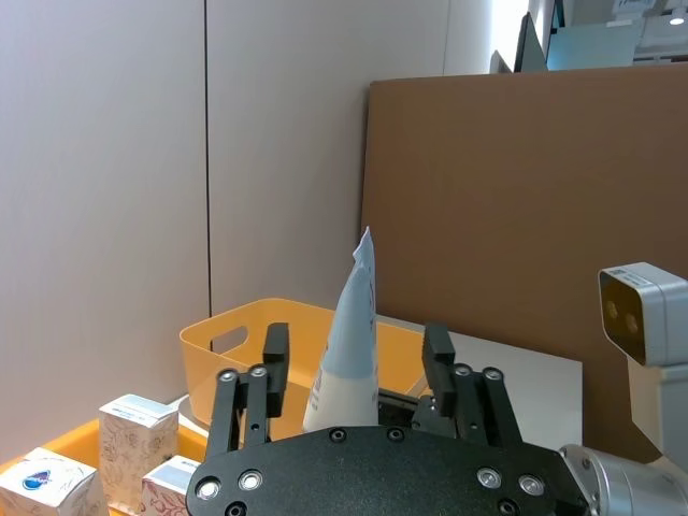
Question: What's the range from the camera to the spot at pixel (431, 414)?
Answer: 25.9cm

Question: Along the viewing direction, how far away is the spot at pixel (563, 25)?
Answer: 337.2cm

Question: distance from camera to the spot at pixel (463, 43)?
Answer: 141.1cm

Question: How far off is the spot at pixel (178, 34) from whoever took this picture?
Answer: 50.1cm

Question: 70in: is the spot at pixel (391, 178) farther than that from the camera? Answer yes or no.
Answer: no

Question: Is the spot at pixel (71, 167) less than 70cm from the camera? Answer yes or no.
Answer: yes

